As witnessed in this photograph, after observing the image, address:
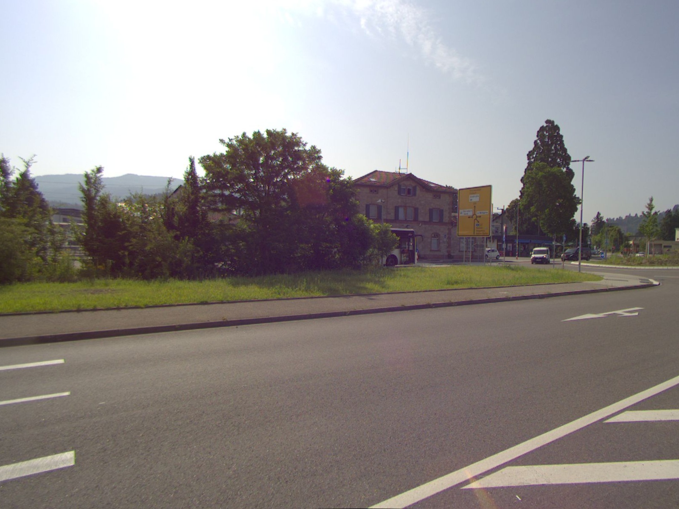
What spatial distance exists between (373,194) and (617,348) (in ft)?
150

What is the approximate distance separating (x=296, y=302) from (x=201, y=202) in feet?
32.5

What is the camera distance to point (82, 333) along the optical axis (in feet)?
25.3

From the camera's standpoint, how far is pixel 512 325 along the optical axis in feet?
28.3

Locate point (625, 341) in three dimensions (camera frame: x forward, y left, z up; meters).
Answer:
(7.11, -5.10, -1.48)

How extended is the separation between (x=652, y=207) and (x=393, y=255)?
106 ft

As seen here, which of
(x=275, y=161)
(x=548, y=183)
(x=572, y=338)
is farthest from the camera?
(x=548, y=183)

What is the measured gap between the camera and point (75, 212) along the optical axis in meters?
16.7

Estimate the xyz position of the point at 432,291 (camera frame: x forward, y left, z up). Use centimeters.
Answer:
(1416, -320, -121)

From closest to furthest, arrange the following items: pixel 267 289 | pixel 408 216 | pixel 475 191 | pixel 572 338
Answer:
pixel 572 338
pixel 267 289
pixel 475 191
pixel 408 216

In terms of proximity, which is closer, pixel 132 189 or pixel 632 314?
pixel 632 314

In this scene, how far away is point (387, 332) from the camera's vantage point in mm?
8107

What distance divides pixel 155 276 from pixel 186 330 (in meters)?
6.58

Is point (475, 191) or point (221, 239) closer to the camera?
point (221, 239)

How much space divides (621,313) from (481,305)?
3535 mm

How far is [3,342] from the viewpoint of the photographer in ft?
23.5

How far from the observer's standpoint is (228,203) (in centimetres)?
1966

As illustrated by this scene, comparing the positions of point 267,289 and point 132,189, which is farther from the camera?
point 132,189

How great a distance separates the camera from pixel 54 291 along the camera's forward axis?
1115cm

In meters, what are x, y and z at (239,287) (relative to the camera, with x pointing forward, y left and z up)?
(12.55, 2.93, -0.94)

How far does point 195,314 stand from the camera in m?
9.10

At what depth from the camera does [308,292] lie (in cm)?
1244

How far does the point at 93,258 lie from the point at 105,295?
8.19 m
